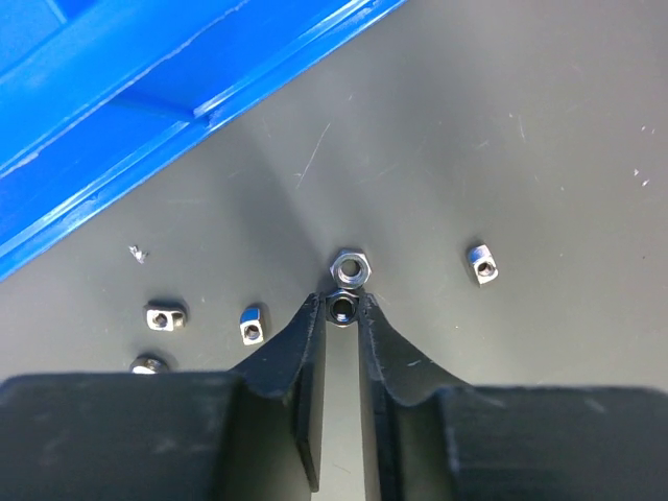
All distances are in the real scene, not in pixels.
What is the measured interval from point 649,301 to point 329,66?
0.480 ft

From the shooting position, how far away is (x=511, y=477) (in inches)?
1.15

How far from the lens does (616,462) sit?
0.097 feet

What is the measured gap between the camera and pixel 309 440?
0.075 metres

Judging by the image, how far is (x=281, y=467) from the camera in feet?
0.200

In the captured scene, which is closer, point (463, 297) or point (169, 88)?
point (169, 88)

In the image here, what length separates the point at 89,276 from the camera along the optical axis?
14.9 cm

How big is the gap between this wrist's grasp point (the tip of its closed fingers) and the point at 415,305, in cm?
2.8

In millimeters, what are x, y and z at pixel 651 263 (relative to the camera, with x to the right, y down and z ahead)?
(116, 5, 149)

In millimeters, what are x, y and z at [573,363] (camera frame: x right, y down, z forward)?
(92, 44, 158)

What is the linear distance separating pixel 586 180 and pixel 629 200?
1.8 centimetres

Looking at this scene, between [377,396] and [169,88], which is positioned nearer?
[377,396]

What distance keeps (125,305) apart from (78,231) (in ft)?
0.103

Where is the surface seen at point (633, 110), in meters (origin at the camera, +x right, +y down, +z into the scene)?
(0.100, -0.048, 0.137)

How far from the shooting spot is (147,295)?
15.1 cm

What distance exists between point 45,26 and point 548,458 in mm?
168

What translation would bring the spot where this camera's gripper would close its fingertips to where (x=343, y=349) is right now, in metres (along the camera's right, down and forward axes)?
(0.001, 0.018, 0.007)

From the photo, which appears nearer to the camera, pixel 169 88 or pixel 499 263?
pixel 169 88

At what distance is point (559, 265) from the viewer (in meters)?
0.149

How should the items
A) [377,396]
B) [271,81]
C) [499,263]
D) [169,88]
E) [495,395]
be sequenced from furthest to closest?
[499,263], [271,81], [169,88], [377,396], [495,395]

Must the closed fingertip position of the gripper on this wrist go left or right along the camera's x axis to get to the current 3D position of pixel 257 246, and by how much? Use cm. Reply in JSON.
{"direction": "left", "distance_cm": 3.1}

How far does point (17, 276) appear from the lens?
0.149 m

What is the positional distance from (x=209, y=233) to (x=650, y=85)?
0.160 m

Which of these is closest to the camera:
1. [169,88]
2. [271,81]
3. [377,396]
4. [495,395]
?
[495,395]

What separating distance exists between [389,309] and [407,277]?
0.55 inches

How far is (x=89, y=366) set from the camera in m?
0.157

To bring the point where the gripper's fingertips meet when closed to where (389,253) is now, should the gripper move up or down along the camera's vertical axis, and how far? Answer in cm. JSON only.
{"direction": "up", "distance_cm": 1.8}
